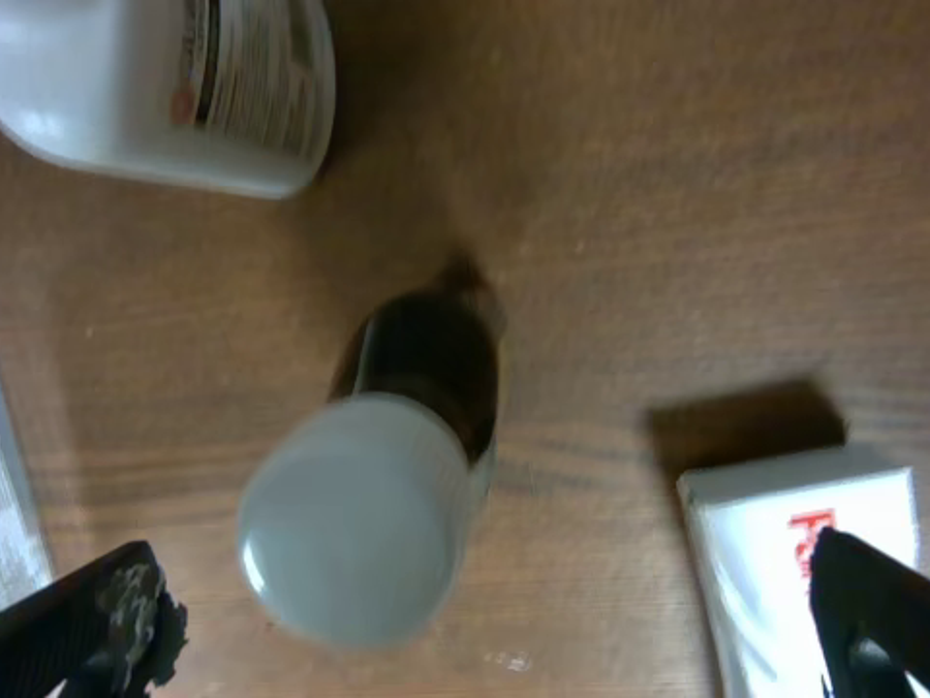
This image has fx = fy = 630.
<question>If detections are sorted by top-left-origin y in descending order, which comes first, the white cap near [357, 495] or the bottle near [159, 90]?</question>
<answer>the white cap</answer>
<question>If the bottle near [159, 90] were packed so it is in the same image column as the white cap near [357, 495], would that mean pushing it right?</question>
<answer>yes</answer>
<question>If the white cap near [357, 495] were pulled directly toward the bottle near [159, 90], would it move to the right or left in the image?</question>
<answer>left</answer>
